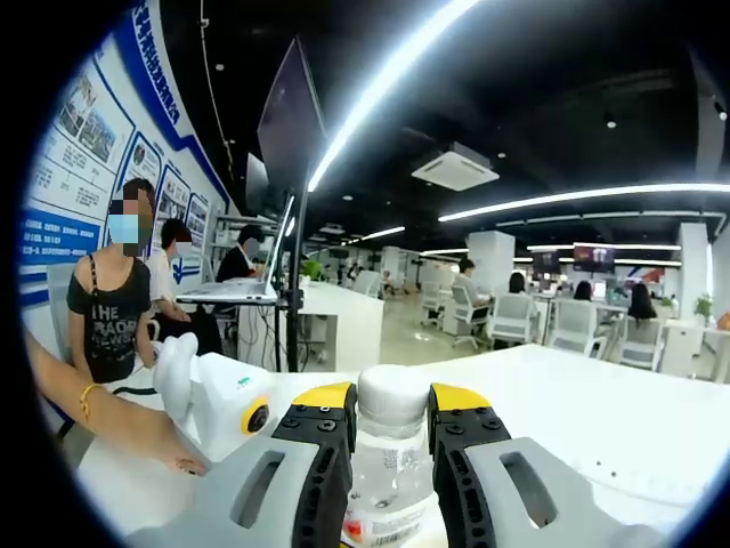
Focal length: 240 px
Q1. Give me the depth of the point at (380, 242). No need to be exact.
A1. Approximately 5.44 m.

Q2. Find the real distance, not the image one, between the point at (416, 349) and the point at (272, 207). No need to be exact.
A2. Approximately 2.61 m.

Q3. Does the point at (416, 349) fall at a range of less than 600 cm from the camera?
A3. Yes.

